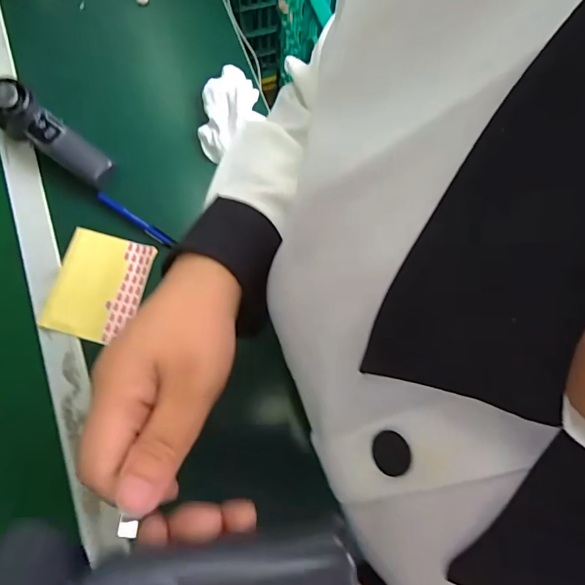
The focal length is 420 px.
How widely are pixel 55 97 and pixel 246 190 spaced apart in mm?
535

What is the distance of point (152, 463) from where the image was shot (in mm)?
169

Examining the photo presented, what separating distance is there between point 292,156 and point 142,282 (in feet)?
0.930

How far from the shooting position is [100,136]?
2.156 feet

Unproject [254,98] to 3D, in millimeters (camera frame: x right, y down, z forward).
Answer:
(-49, -250, 529)

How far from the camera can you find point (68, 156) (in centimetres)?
47.9

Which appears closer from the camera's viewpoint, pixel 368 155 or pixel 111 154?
pixel 368 155

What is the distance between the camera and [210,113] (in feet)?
1.692

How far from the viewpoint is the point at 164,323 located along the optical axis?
0.183 metres

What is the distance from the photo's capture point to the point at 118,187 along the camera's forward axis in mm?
704

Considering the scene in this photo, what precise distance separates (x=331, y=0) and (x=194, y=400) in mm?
773

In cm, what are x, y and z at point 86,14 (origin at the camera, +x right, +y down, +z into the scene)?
(-28.9, -39.0, 56.0)

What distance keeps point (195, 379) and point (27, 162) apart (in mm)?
466

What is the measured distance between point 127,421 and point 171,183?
0.625 metres

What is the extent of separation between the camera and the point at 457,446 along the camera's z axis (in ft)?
0.576

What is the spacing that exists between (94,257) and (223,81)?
0.888 ft

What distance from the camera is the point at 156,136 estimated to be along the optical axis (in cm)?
68.1

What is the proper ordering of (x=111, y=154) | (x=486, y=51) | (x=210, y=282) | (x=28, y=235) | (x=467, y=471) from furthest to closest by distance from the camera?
(x=111, y=154), (x=28, y=235), (x=210, y=282), (x=467, y=471), (x=486, y=51)

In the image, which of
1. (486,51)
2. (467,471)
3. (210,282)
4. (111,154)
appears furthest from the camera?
(111,154)

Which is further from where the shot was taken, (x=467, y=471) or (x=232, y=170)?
(x=232, y=170)

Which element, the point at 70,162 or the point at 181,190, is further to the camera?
the point at 181,190

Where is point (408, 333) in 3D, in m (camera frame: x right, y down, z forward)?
(0.047, 0.016, 0.174)

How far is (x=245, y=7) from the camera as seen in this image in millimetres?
746
